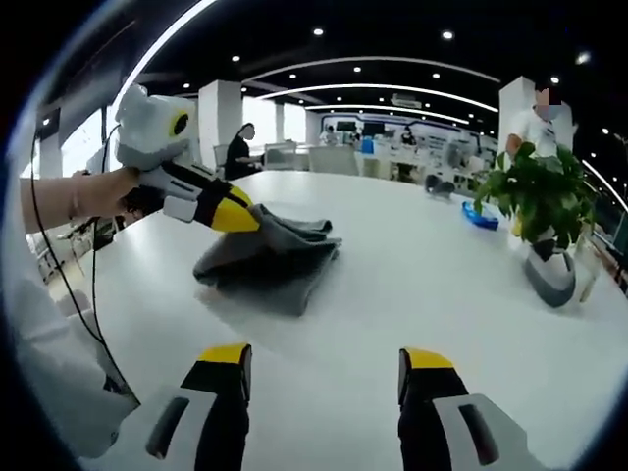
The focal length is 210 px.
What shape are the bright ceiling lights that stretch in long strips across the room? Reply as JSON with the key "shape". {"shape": "curved lines"}
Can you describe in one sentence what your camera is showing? In an open office, a person's hand is using a white, black and yellow gripper device on a folded dark grey cloth on a white table, with a potted plant to the right and people and desks in the background.
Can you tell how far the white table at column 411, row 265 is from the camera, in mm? around 337 millimetres
